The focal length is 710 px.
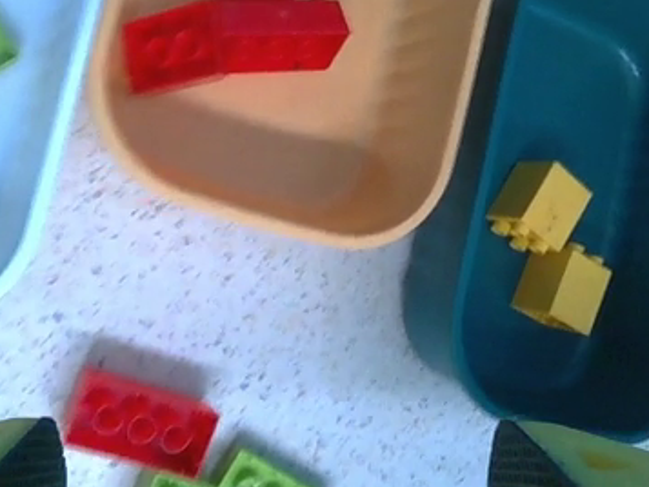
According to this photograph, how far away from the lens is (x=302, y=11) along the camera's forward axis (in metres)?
0.318

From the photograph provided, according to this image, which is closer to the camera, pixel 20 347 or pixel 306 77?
pixel 20 347

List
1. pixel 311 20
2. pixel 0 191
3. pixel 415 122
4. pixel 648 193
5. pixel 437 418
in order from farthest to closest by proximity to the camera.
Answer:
pixel 648 193, pixel 437 418, pixel 415 122, pixel 311 20, pixel 0 191

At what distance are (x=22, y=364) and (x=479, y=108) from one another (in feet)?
0.846

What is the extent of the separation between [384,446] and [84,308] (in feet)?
0.584

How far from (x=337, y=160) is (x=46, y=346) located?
0.167m

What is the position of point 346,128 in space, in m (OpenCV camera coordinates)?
(0.011, -0.060, 0.366)

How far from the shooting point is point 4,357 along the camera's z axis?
30.3 cm

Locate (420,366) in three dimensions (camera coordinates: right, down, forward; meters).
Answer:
(0.052, 0.067, 0.399)

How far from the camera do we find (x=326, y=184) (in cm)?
36.3

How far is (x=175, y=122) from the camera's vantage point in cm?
32.7

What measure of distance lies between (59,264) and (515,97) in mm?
269

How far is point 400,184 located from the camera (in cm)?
34.2

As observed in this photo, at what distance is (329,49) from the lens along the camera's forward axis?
1.086 feet

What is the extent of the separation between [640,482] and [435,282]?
27.7 centimetres

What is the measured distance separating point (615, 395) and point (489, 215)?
12.2 centimetres

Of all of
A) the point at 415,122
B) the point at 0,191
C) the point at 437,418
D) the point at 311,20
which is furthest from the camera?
the point at 437,418

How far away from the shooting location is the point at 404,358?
39.4cm

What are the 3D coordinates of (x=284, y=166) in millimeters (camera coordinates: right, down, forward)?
(-20, -39, 353)

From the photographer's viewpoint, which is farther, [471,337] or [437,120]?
[471,337]

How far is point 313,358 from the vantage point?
1.214 ft

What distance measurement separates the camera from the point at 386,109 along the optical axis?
369mm

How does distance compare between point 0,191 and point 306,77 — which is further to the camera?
point 306,77
